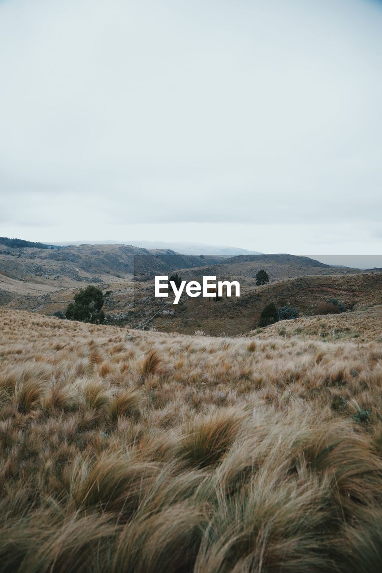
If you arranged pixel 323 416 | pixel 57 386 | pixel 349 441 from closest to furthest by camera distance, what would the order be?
pixel 349 441, pixel 323 416, pixel 57 386

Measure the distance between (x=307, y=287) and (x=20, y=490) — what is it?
161 ft

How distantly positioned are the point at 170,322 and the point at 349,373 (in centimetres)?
3499

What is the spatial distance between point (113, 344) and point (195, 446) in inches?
266

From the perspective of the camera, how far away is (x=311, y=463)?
178 centimetres

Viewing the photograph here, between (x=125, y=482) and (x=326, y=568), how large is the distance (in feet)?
3.89

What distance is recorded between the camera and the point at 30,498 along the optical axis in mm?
1575

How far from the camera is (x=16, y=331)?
1366cm

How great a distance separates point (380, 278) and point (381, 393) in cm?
4823

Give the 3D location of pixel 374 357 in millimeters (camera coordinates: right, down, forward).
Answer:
(3979, 1532, 5215)

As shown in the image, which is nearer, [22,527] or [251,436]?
[22,527]

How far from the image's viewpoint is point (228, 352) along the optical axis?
21.2ft

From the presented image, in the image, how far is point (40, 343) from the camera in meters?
8.68

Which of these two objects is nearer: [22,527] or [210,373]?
[22,527]

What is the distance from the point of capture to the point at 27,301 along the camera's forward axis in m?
72.3

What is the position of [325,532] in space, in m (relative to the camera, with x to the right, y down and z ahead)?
(0.75, 1.38, 1.34)

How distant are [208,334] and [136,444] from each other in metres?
30.4

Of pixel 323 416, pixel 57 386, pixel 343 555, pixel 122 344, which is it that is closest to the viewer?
pixel 343 555

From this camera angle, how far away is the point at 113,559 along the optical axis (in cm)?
112

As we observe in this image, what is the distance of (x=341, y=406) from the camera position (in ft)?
9.51

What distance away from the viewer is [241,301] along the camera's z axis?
43500 millimetres

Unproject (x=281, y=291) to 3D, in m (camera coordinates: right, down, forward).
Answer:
(16.93, 0.96, 44.72)

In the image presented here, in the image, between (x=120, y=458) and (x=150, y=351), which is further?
(x=150, y=351)
